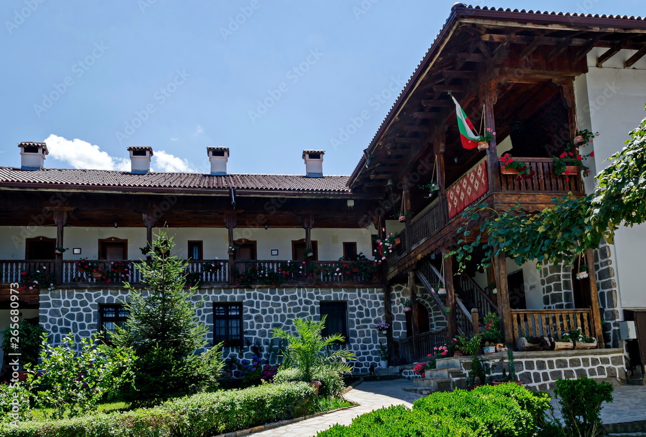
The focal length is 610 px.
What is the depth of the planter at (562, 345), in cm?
1024.2
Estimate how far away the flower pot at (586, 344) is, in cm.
1032.8
